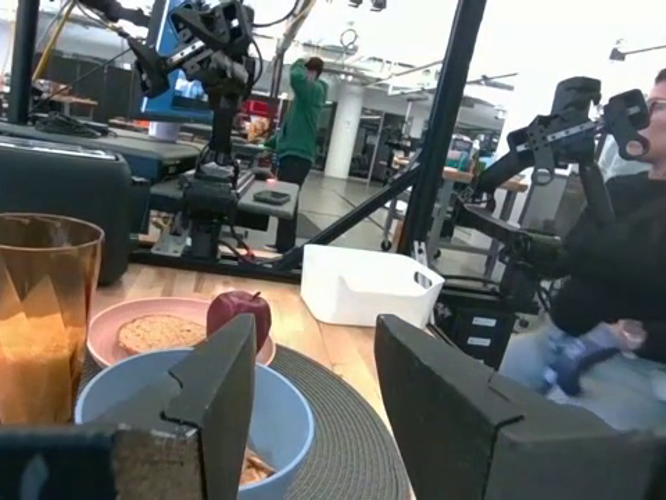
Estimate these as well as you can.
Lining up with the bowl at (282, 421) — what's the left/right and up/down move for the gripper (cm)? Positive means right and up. (-0.6, -17.1)
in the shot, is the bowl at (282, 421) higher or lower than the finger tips lower
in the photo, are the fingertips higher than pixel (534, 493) yes
